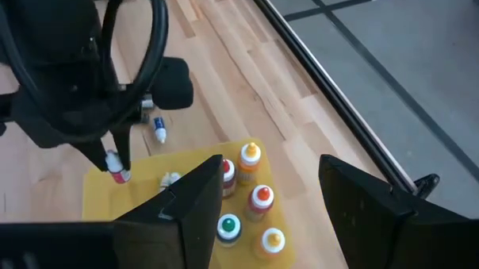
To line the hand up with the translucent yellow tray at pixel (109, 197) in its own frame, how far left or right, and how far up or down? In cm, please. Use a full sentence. The sideways and vertical offset from the gripper's axis to the translucent yellow tray at pixel (109, 197) is 23.2 cm to the left and 19.1 cm down.
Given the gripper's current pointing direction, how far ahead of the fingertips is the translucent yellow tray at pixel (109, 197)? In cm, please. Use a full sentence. Only counting the approach direction, the translucent yellow tray at pixel (109, 197) is forward of the fingertip plane by 23.7 cm.
